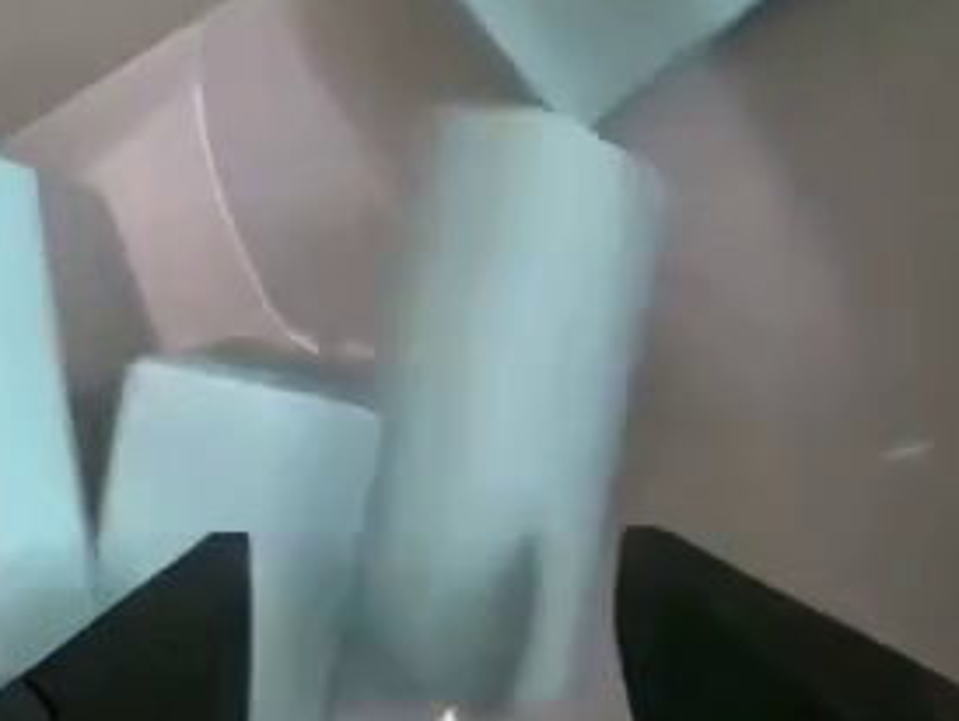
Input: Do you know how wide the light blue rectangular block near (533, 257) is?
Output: That'd be about 2.6 centimetres.
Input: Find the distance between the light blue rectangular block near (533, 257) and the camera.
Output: The depth is 11.4 centimetres.
